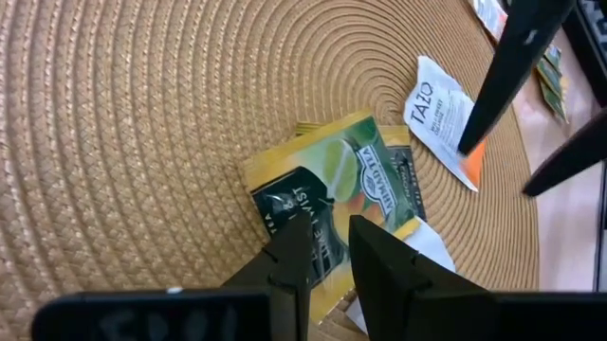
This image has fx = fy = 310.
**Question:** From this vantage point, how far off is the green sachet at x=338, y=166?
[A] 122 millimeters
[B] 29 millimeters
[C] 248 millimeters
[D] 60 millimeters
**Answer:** [A]

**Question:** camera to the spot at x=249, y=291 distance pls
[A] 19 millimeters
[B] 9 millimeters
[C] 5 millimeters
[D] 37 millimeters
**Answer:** [D]

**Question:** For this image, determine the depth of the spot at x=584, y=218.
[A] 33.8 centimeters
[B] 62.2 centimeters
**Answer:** [A]

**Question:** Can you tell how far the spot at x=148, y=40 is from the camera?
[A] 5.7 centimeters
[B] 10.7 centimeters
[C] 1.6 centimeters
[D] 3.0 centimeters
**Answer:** [B]

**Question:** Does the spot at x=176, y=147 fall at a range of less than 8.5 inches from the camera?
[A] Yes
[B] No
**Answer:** [A]

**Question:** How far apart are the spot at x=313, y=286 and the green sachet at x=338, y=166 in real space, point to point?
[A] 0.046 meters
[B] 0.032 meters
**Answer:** [A]

